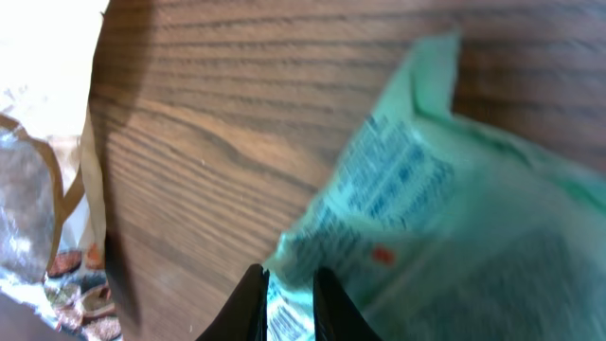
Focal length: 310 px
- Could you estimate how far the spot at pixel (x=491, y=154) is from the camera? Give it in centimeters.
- 7.1 centimeters
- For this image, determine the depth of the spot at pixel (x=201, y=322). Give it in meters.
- 0.159 meters
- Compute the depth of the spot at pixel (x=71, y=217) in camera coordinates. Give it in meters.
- 0.154 meters
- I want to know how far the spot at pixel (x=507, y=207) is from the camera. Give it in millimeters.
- 71 millimeters
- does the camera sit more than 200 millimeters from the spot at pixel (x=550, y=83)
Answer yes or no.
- no
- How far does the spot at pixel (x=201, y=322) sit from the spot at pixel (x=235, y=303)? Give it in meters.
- 0.109 meters
